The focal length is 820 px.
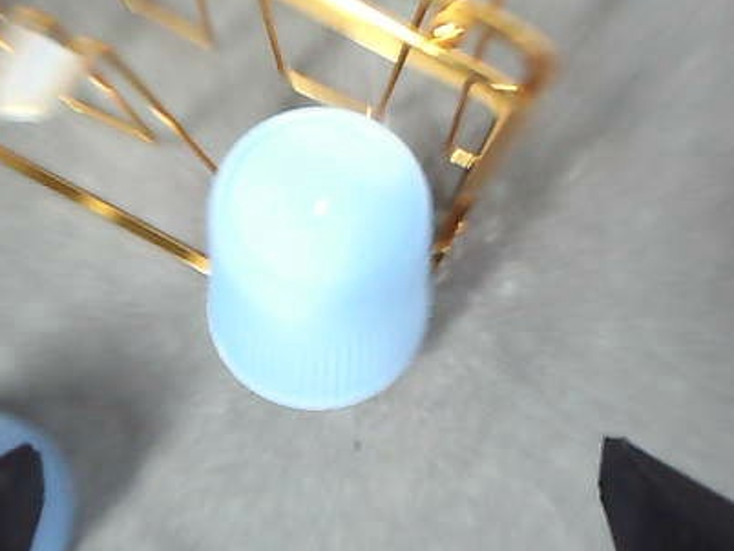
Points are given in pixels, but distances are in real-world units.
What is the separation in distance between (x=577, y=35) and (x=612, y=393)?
5.86 inches

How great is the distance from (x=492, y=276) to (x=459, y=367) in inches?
1.57

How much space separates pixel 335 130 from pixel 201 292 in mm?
145

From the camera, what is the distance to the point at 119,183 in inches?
13.75

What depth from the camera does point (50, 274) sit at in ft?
1.133

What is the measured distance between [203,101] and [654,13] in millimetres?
193

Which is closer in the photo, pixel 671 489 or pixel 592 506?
pixel 671 489

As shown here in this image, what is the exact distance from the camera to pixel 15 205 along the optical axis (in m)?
0.349

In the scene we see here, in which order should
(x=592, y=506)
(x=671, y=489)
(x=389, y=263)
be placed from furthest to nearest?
(x=592, y=506) > (x=389, y=263) > (x=671, y=489)

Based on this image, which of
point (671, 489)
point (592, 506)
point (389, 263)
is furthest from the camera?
point (592, 506)

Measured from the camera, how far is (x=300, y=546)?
0.331 m

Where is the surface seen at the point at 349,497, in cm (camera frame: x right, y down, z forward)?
(-0.7, 9.0, 33.3)

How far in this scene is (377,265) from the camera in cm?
21.9

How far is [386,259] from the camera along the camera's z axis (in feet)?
0.719

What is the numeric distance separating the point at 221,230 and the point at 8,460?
0.116 metres

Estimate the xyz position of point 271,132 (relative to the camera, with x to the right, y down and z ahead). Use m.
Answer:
(-0.026, -0.039, 0.223)

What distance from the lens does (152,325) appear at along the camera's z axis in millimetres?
342

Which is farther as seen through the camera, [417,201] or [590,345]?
[590,345]

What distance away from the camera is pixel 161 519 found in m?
0.333

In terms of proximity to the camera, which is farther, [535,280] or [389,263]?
[535,280]

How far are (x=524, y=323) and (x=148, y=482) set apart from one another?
0.548 ft

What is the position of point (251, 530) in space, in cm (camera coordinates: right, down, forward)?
(-4.7, 10.3, 33.1)

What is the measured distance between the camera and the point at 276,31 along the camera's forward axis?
356mm
